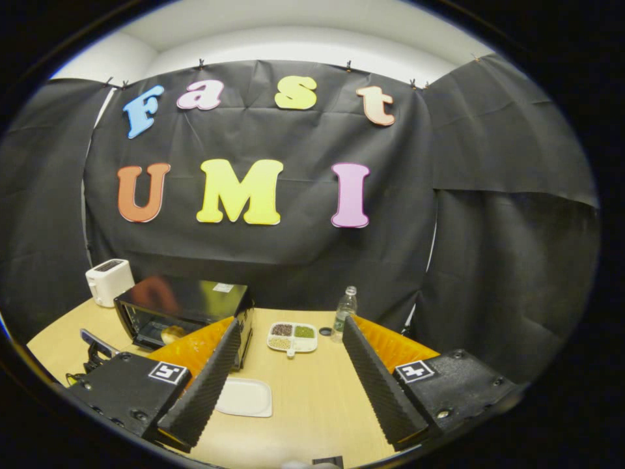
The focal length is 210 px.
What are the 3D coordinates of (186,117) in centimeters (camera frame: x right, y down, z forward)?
(-56.7, -63.6, 69.3)

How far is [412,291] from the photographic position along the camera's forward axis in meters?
0.936

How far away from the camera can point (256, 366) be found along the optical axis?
454 millimetres

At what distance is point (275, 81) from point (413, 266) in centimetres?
125.7

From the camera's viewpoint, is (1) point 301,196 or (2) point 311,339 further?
(1) point 301,196

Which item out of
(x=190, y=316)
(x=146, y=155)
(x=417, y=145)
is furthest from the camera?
(x=417, y=145)

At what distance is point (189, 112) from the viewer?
693mm

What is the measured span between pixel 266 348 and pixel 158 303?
0.352 m

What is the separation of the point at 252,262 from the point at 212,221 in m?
0.257

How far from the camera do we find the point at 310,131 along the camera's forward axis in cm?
82.9

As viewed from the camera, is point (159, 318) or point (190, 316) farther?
point (159, 318)

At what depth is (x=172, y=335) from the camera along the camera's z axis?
1.277 ft

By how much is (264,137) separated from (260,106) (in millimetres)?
200

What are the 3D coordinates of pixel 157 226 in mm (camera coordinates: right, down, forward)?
(-673, -45, 725)

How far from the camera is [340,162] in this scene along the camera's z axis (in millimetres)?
854

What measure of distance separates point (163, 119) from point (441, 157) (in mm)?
1381

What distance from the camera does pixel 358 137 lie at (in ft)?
2.802

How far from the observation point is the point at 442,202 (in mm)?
839

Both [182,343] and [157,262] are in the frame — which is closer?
[182,343]

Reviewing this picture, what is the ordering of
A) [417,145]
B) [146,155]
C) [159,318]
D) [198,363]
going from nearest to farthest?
[198,363]
[159,318]
[146,155]
[417,145]

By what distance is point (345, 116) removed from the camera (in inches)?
32.82

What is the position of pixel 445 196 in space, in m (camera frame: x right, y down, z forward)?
(0.631, -0.202, 0.816)

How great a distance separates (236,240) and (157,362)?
791 millimetres
